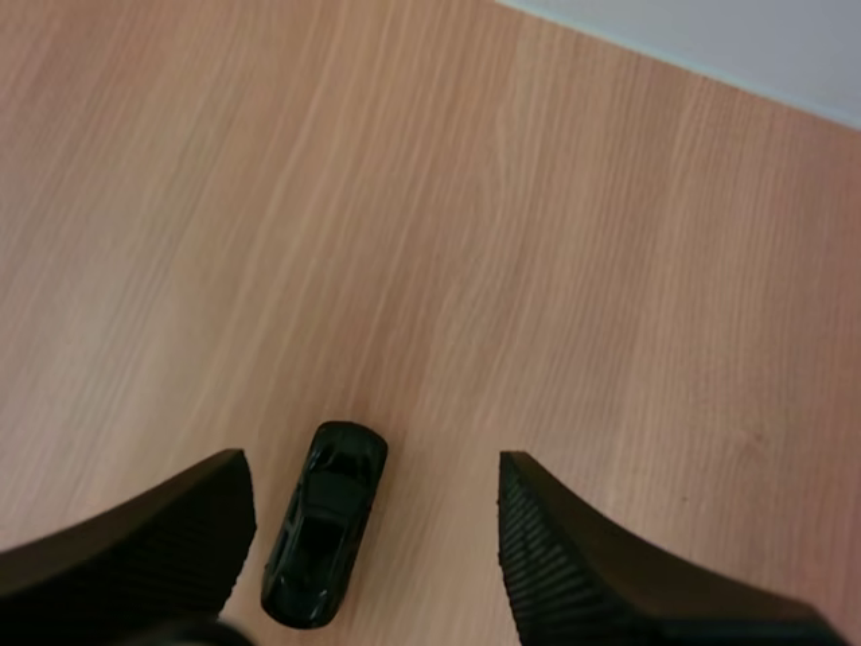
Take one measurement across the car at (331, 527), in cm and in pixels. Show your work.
True span ≈ 2.7 cm
Edges: (286, 512), (361, 537)
Span in the image = √((361 - 286)² + (537 - 512)²) = 79 px
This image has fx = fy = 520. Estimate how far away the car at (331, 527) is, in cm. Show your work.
Distance = focal length × true span / span in the image = 520 × 2.7 / 79 = 17.8 cm
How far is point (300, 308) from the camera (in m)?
0.205
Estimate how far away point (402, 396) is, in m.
0.205
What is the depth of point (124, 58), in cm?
21.4
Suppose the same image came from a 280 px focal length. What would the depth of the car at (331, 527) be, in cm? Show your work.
Distance = focal length × true span / span in the image = 280 × 2.7 / 79 = 9.6 cm
